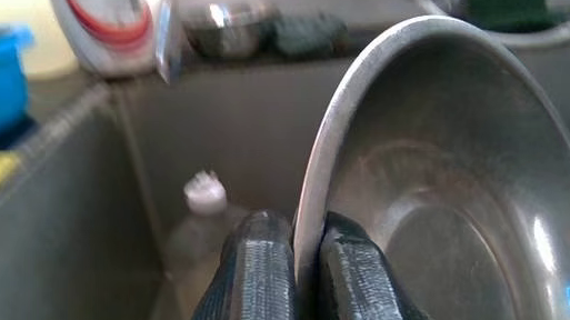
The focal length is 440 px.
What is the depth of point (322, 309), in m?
0.073
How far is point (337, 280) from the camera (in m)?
0.069
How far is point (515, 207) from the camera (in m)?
0.189
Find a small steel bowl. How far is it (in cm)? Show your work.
Location: (228, 31)
Endpoints: (187, 33), (274, 28)
Size in the image = sqrt((274 - 187)^2 + (33 - 28)^2) = 87 px
Actual size ≈ 7.2 cm
Depth = focal length * actual size / size in the image = 440 * 7.2 / 87 = 36.4 cm
